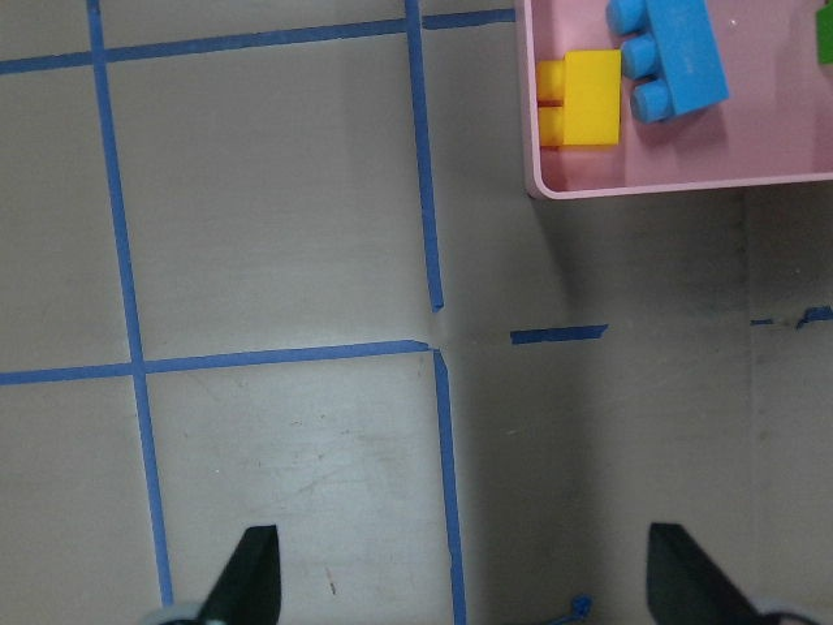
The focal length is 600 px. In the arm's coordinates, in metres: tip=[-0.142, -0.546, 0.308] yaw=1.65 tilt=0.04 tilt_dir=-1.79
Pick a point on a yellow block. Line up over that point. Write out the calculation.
Yellow block: at (582, 83)
Going straight down, the gripper lands at: (452, 349)
Offset right in the picture ≈ 0.091 m
Offset up in the picture ≈ 0.193 m
Picture right, in the arm's axes = (cos(yaw), sin(yaw)) = (cos(1.65), sin(1.65)) = (-0.079, 0.997)
Picture up, in the arm's axes = (-sin(yaw), cos(yaw)) = (-0.997, -0.079)
Move = offset right · picture right + offset up · picture up = 0.091 · (-0.079, 0.997) + 0.193 · (-0.997, -0.079) = (-0.200, 0.075) m
Goal = tip + move = (-0.142, -0.546) + (-0.200, 0.075) = (-0.342, -0.471) m
Length of the move = √((-0.200)² + 0.075²) = 0.214 m
Lined up to begin with (within 0.02 m)? 0.214 ≥ 0.02, so no
